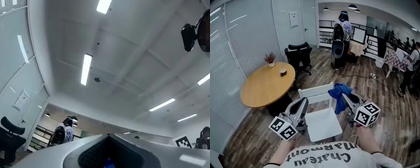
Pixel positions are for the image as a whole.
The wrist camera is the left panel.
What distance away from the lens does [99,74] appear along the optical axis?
3.464 m

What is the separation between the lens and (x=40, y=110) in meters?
2.569

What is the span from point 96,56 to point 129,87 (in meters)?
1.958

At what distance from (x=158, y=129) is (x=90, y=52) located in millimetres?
5637

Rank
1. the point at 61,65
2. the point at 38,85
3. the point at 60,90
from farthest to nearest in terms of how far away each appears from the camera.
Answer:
the point at 60,90 > the point at 61,65 > the point at 38,85

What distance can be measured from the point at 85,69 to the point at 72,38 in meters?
1.224

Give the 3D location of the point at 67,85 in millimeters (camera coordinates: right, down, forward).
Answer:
(-1878, 39, 3818)

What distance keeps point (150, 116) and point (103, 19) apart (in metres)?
5.307

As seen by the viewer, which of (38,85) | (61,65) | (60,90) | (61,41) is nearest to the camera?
(38,85)

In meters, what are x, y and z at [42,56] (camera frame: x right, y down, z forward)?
(-1.739, -0.816, 1.950)

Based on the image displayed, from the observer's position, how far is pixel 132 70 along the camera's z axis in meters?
2.974

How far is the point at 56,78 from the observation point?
3.271 metres

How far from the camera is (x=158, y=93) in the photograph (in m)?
3.373

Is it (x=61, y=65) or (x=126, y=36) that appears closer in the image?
(x=126, y=36)

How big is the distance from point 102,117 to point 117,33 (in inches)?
129.77

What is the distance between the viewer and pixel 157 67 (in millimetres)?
2601

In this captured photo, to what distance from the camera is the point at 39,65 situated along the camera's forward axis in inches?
75.58

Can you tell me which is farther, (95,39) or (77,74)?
(77,74)

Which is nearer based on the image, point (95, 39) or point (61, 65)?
point (95, 39)

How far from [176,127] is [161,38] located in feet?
20.579

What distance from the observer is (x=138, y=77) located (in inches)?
122.71

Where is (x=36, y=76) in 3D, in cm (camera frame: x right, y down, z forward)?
(-194.8, -25.5, 193.9)

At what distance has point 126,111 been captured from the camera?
4.022m
